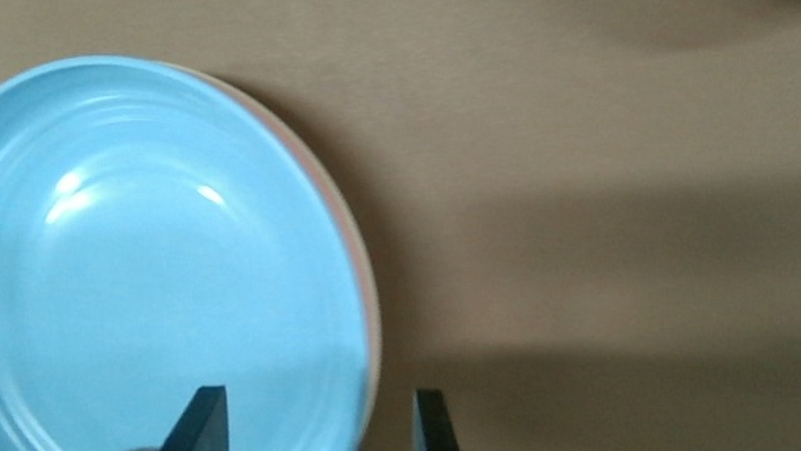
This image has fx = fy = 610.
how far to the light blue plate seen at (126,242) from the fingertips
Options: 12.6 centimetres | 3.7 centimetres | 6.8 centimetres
12.6 centimetres
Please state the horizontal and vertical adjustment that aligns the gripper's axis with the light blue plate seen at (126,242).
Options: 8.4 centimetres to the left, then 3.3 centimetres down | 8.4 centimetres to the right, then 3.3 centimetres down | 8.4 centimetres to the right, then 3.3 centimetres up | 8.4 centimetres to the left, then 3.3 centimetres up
8.4 centimetres to the left, then 3.3 centimetres up
